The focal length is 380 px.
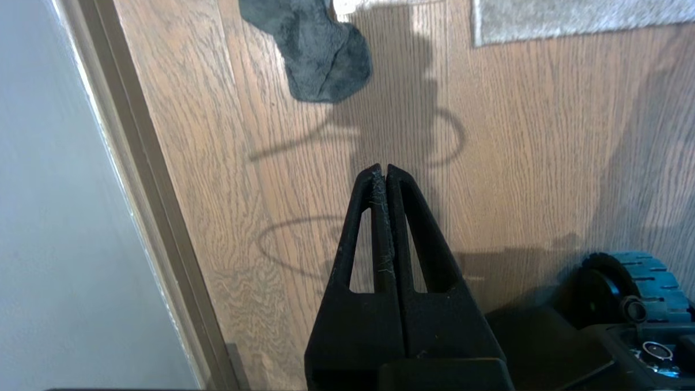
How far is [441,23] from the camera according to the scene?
425mm

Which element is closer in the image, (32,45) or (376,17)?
(32,45)

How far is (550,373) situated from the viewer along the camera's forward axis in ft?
1.201

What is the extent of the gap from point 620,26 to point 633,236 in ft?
0.951

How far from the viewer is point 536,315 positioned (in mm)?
510

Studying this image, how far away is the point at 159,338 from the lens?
48.5 cm

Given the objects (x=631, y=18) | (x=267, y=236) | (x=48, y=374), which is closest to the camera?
(x=48, y=374)

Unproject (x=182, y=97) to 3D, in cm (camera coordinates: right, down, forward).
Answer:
(-20.3, -12.0, 46.7)

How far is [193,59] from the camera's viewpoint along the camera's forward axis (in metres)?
0.449

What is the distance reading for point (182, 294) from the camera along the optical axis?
51.9cm

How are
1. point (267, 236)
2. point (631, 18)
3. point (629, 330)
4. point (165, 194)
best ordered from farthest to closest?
point (267, 236) > point (165, 194) > point (631, 18) > point (629, 330)

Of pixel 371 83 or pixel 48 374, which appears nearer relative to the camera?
pixel 48 374

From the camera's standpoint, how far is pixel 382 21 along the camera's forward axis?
427 mm

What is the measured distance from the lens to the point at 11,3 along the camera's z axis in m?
0.321

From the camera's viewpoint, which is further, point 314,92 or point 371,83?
point 371,83

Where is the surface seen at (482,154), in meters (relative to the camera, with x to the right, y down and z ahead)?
(0.176, -0.052, 0.486)

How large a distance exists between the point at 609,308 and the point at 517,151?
21.7cm

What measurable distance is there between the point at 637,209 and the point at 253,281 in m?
0.557

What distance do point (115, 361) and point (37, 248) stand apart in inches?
6.26

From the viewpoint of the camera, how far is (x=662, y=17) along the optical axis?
0.404 metres

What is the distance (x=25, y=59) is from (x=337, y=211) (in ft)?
1.178

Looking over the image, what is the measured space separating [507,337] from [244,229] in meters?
0.387

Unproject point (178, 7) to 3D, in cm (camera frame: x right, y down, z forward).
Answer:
(-19.1, -21.2, 42.6)
